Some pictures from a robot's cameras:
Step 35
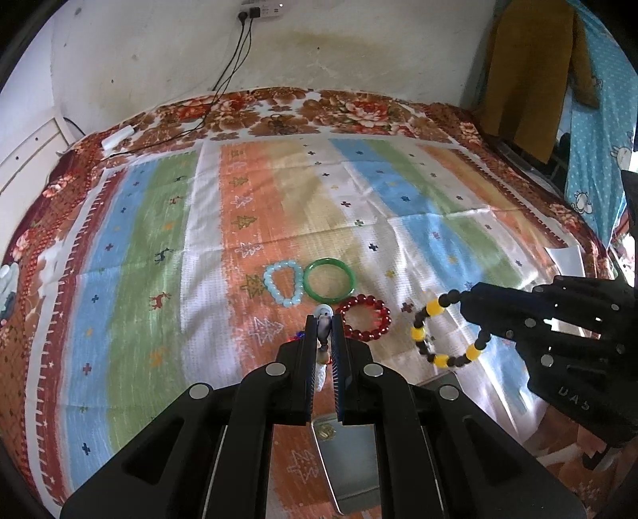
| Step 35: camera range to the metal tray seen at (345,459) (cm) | 18.4 |
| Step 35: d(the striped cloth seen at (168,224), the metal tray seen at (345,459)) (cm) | 44.1 |
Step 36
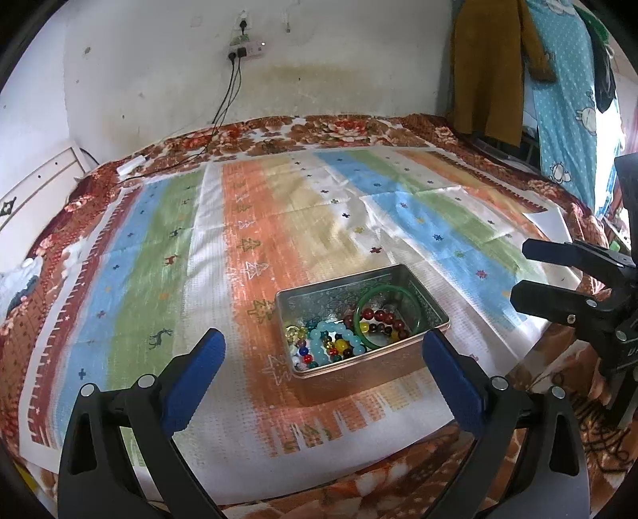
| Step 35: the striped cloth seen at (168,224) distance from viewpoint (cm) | 37.2 |
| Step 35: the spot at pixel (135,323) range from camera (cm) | 24.6 |
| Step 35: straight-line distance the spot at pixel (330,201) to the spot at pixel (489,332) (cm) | 38.5 |
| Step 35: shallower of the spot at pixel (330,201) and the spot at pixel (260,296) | spot at pixel (260,296) |
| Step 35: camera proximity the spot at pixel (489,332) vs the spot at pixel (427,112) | spot at pixel (489,332) |
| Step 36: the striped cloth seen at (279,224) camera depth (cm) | 44.0 |
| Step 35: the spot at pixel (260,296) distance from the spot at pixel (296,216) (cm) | 16.8 |
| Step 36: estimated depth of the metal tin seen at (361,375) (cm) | 18.4 |
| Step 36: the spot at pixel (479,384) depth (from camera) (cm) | 6.3 |
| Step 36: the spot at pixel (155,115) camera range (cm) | 76.9 |
